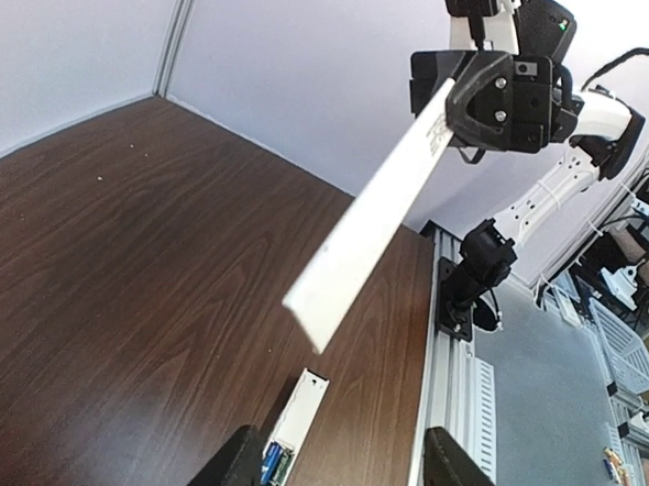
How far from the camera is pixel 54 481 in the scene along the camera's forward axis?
20.1cm

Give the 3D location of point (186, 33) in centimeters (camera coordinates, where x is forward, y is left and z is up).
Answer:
(71.6, 31.7, 47.8)

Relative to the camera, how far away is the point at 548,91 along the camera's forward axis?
0.658 ft

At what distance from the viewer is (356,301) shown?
1.693 ft

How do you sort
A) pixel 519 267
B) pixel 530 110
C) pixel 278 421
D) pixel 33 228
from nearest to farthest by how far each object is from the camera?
pixel 530 110 < pixel 278 421 < pixel 33 228 < pixel 519 267

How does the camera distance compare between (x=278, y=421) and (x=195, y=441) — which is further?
(x=278, y=421)

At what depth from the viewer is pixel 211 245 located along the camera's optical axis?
48.0cm

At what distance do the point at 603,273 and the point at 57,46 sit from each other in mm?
1702

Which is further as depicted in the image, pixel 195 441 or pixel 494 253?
pixel 494 253

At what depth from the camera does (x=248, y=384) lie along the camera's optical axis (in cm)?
35.4

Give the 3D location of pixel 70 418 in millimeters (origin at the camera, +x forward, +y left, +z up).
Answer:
(247, 224, -150)

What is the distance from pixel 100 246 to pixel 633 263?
152.7 cm

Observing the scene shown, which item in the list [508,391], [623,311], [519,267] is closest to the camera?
[508,391]

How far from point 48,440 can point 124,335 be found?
134 millimetres

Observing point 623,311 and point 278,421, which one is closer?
point 278,421

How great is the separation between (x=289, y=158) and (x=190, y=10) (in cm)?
42.0

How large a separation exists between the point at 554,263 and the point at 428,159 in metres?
0.750

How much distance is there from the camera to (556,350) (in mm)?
636

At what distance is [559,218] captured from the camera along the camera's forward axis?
0.685 metres

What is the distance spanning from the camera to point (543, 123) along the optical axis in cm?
21.0

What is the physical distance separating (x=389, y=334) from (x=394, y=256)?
182mm

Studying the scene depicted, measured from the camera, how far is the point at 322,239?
1.953ft

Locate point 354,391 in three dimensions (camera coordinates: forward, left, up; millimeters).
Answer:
(399, -34, -170)
